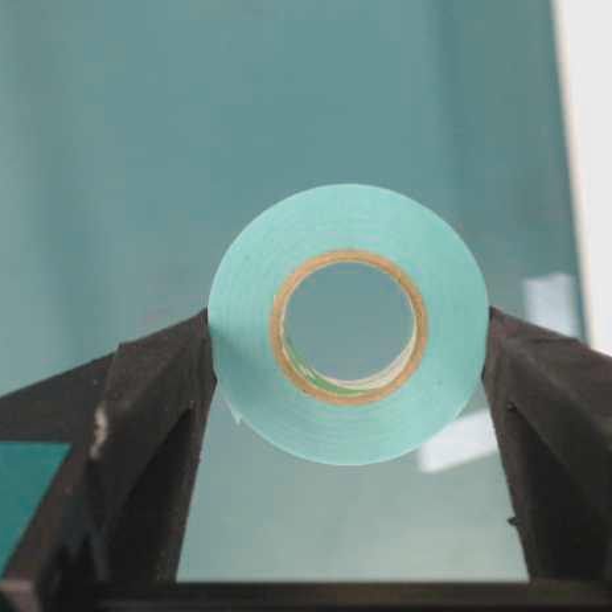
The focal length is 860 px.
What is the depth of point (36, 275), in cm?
30.7
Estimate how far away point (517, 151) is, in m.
0.346
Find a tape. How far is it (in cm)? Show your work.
Position in the image: (327, 419)
Edges: (348, 185), (348, 464)
Size in the image = 464 − 185 = 279 px
Physical size ≈ 5.3 cm
Depth = focal length × physical size ÷ size in the image = 860 × 5.3 ÷ 279 = 16.3 cm
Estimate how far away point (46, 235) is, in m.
0.307
